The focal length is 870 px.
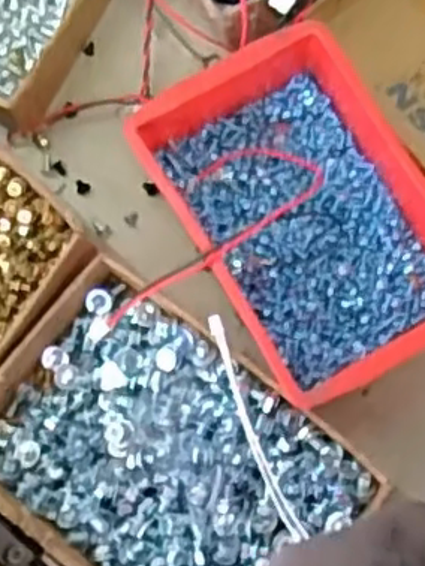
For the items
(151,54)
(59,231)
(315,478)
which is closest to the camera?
(315,478)

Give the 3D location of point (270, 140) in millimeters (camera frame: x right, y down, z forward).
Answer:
(36, -89, 553)

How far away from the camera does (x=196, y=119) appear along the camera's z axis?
545 millimetres

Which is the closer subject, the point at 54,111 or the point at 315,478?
the point at 315,478

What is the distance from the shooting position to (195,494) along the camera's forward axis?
18.81 inches

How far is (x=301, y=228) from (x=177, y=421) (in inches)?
5.49

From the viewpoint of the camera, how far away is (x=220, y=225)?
531 millimetres

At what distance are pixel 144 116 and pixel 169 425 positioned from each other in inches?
7.01

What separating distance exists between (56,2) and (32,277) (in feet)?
0.596

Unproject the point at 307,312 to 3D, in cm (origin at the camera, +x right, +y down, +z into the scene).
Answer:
(5.7, 1.8, 51.7)

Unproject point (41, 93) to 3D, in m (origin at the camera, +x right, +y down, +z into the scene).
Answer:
(-0.104, -0.115, 0.550)

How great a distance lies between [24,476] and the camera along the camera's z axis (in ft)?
1.626

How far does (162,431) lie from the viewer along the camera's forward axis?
1.637 feet

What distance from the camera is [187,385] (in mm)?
501

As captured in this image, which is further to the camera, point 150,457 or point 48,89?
point 48,89

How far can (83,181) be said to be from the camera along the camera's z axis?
0.567 metres

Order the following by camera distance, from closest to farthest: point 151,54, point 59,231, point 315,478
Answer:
1. point 315,478
2. point 59,231
3. point 151,54

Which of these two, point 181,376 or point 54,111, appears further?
point 54,111

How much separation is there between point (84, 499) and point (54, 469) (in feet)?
0.081

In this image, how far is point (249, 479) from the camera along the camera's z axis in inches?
18.91

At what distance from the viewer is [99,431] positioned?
1.672ft

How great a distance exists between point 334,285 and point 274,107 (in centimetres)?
12.2

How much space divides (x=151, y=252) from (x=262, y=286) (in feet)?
0.260
